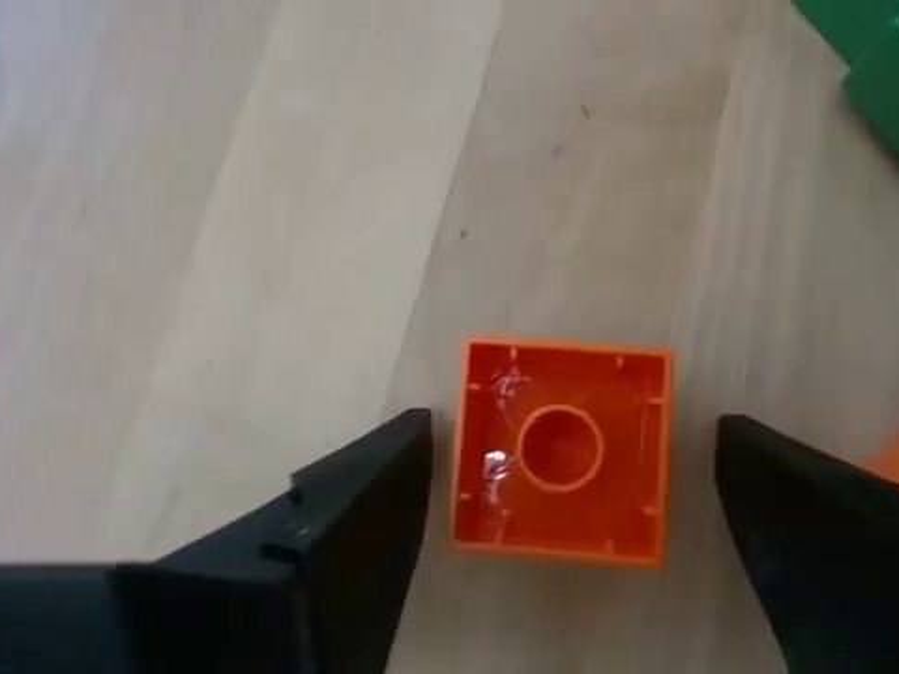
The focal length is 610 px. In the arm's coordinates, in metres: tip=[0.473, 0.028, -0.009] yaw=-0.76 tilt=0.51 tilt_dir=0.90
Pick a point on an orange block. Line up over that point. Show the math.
Orange block: pixel (564, 452)
Spot straight below the gripper: (581, 448)
Error right in the picture ≈ -0.004 m
Error up in the picture ≈ -0.001 m
Picture right, in the arm's axes = (cos(yaw), sin(yaw)) = (cos(-0.76), sin(-0.76)) = (0.725, -0.689)
Picture up, in the arm's axes = (-sin(yaw), cos(yaw)) = (0.689, 0.725)
Move = error right × picture right + error up × picture up = -0.004 × (0.725, -0.689) + (-0.001) × (0.689, 0.725) = (-0.004, 0.002) m
Goal = tip + move = (0.473, 0.028) + (-0.004, 0.002) = (0.469, 0.030) m
Length of the move = √((-0.004)² + 0.002²) = 0.004 m
Lined up before moving (within 0.02 m)? 0.004 < 0.02, so yes
